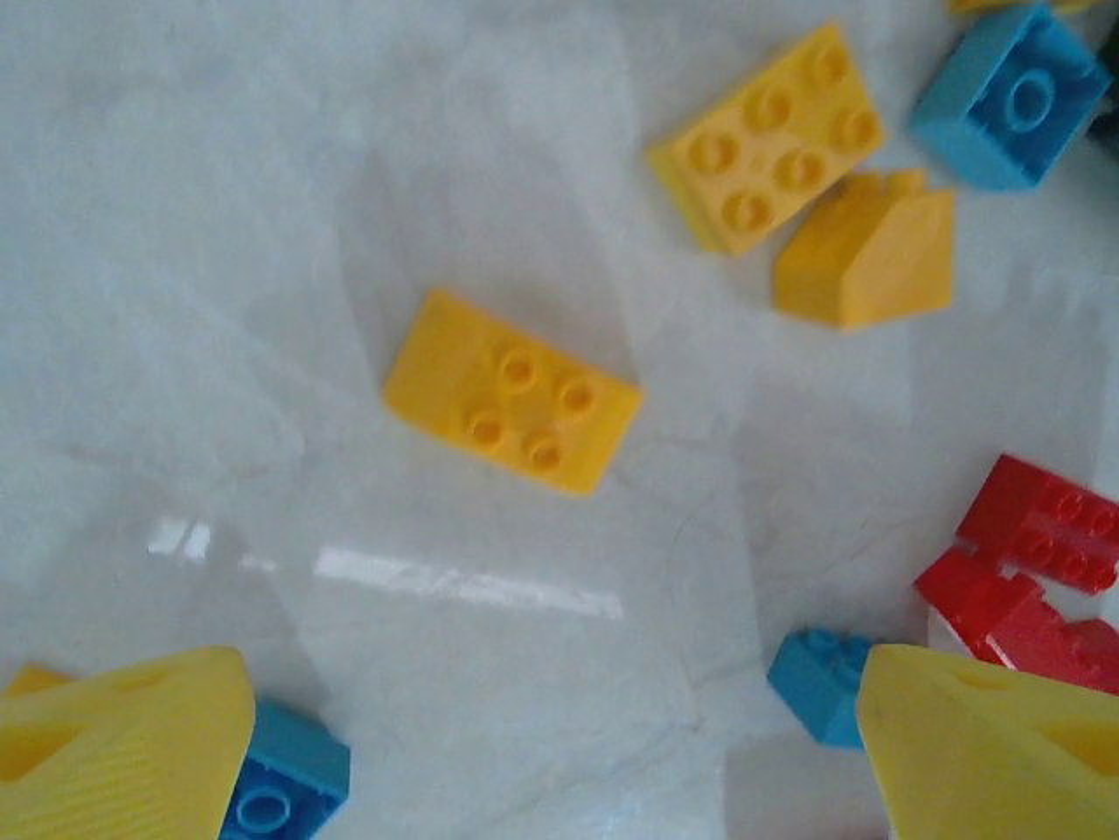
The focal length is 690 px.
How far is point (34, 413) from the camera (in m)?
0.159
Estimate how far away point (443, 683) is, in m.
0.205
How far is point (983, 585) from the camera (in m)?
0.217
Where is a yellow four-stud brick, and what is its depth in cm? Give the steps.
Location: (511, 394)
Edges: (402, 345), (617, 451)
Apparent span = sqrt((617 - 402)^2 + (451 - 345)^2) = 240 px
True span: about 6.1 cm
Distance = focal length * true span / apparent span = 690 * 6.1 / 240 = 17.5 cm
